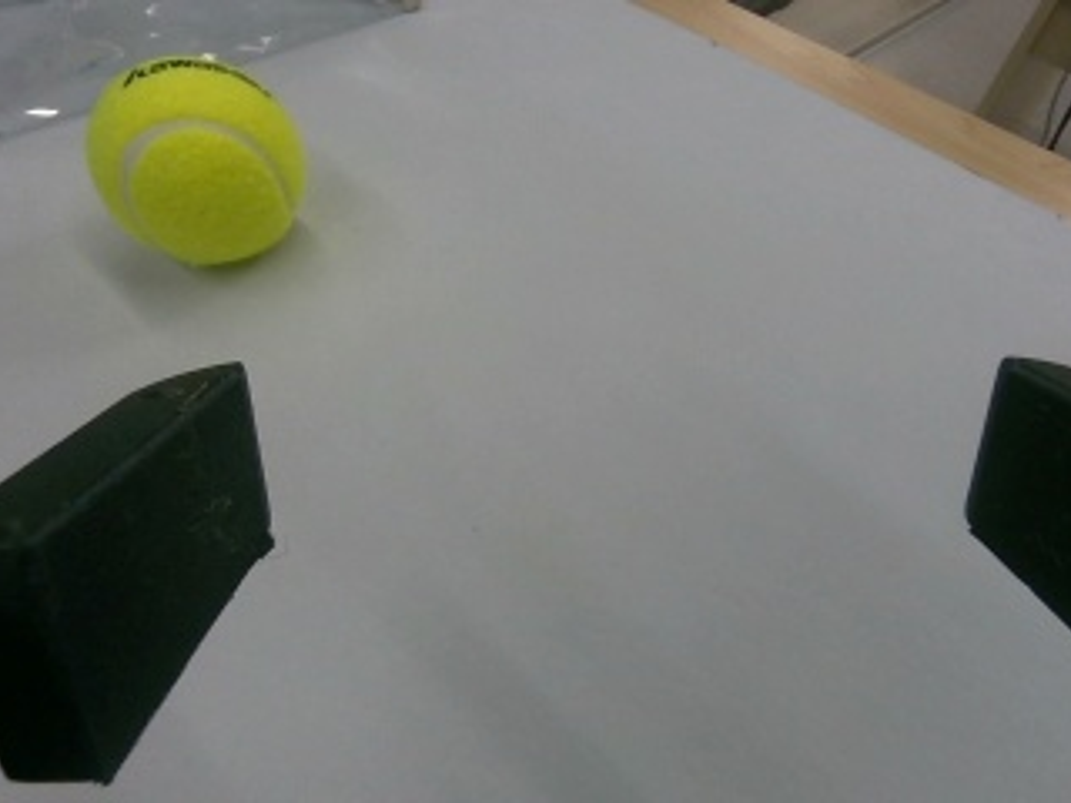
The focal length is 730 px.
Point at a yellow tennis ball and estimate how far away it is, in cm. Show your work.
Pixel: (192, 138)
Endpoints: (195, 58), (195, 262)
Size in pixels = 262 − 58 = 204 px
Real size ≈ 6.3 cm
Distance from the camera = focal length × real size / size in pixels = 730 × 6.3 / 204 = 22.5 cm
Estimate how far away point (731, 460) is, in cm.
23.2
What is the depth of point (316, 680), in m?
0.180
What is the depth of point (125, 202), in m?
0.225
